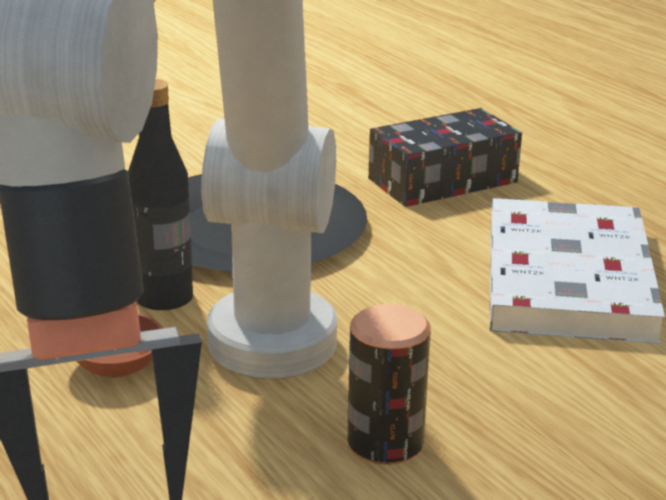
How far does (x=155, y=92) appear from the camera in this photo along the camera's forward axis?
1164mm

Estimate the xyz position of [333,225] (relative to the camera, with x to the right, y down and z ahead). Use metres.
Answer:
(0.000, -0.028, 1.411)

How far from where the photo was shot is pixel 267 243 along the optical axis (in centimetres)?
110.9

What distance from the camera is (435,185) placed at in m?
1.48

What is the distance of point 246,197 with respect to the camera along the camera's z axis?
1.08 m

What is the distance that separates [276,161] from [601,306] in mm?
371

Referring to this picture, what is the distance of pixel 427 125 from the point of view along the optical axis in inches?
60.06

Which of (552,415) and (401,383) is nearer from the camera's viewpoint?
(401,383)

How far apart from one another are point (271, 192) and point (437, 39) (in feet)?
3.40

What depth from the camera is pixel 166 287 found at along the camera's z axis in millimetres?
1245

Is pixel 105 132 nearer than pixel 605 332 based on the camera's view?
Yes

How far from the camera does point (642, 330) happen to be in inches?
47.74

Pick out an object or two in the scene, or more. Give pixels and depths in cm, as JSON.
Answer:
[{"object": "book", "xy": [572, 272], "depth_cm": 127.7}, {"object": "box", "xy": [444, 156], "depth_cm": 147.1}]

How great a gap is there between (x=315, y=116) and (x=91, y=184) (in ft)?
3.47

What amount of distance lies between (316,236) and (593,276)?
315 mm

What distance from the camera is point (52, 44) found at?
2.139ft

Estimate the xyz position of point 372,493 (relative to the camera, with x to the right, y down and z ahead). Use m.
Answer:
(0.032, 0.198, 1.005)

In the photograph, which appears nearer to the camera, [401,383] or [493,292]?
[401,383]
